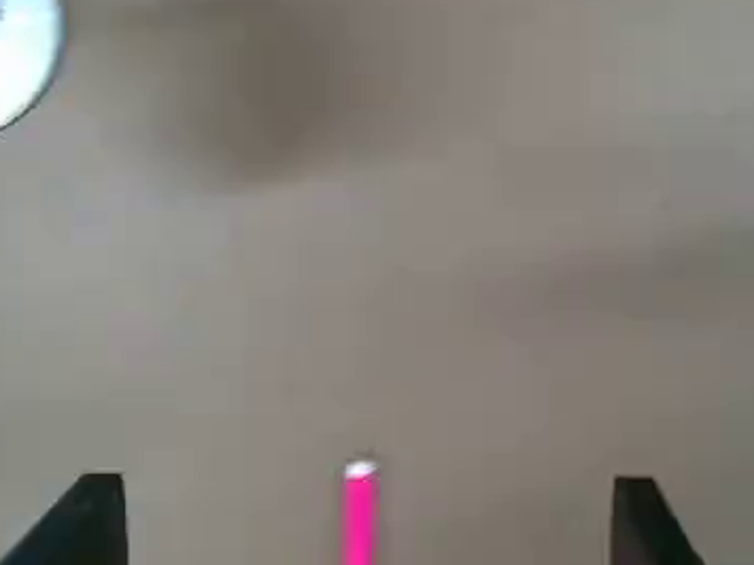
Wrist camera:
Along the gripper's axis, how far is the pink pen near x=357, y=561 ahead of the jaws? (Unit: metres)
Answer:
0.320
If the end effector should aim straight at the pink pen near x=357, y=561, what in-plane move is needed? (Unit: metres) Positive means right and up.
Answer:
(-0.034, -0.198)
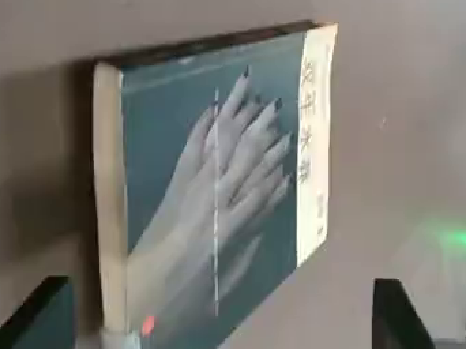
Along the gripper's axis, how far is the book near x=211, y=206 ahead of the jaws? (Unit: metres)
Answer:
0.106
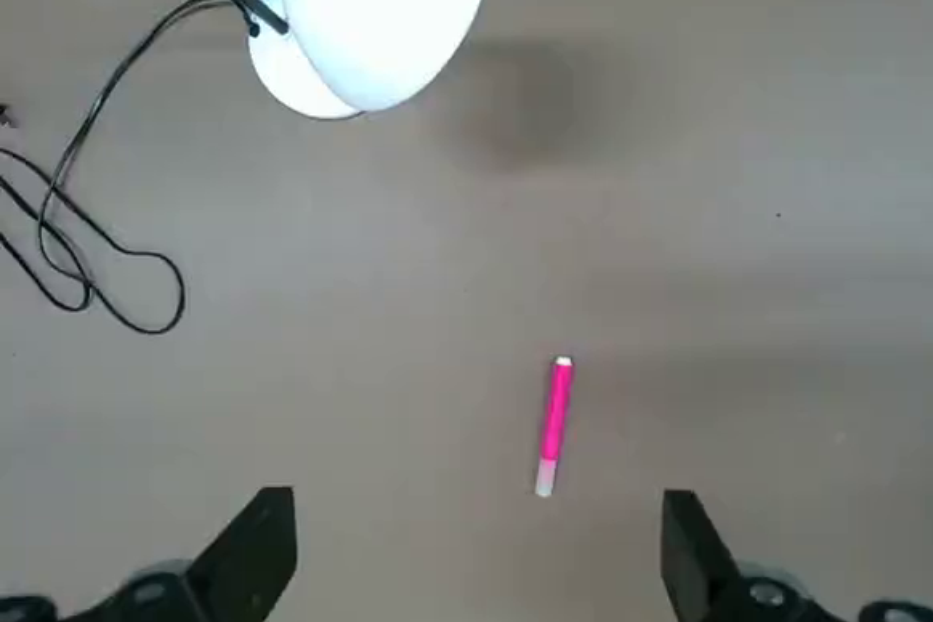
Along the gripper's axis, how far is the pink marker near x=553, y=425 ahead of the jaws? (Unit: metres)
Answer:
0.413
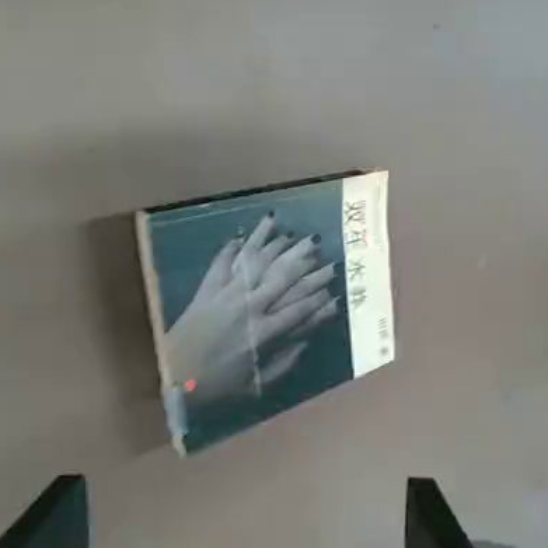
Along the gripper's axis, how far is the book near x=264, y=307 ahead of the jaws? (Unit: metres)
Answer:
0.231
